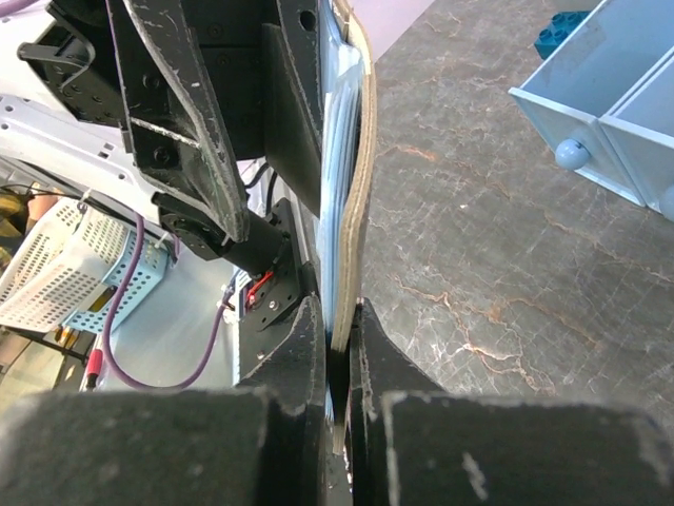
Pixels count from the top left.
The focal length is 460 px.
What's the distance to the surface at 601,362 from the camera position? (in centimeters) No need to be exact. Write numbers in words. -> twenty-three centimetres
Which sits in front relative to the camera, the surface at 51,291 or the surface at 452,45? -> the surface at 452,45
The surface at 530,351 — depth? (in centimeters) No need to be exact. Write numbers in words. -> twenty-six centimetres
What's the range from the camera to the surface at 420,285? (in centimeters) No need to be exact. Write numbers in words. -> thirty-six centimetres
